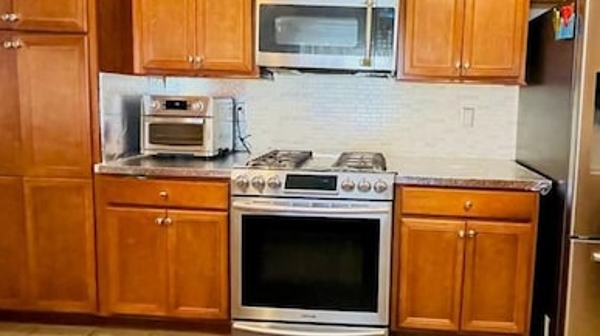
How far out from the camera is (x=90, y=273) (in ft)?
8.75

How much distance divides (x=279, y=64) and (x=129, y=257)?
1.28m

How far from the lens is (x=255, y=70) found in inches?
105

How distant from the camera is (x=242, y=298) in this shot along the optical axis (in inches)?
98.9

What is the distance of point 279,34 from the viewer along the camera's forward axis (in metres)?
2.53

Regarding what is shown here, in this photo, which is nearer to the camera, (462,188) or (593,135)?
(593,135)

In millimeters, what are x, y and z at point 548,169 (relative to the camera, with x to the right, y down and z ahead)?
(1247, 11, 2215)

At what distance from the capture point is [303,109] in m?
3.00

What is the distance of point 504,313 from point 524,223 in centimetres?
47

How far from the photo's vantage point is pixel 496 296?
2.29m

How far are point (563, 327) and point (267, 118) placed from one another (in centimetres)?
202

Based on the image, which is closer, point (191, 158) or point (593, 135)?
point (593, 135)

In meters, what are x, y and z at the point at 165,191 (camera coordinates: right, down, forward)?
(-0.67, 0.11, 2.53)

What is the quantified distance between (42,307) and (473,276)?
7.39 feet

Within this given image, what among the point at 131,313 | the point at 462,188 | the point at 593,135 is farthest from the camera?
the point at 131,313

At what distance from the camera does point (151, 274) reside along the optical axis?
2.62m

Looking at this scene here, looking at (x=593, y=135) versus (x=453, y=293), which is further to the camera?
(x=453, y=293)

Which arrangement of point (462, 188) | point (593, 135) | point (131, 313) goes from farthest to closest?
point (131, 313) → point (462, 188) → point (593, 135)

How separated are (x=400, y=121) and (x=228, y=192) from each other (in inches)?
45.6

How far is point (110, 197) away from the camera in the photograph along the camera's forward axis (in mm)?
2592

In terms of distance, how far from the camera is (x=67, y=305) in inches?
107

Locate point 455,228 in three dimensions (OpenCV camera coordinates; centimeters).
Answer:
(77, 30, 228)

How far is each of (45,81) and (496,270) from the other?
96.4 inches
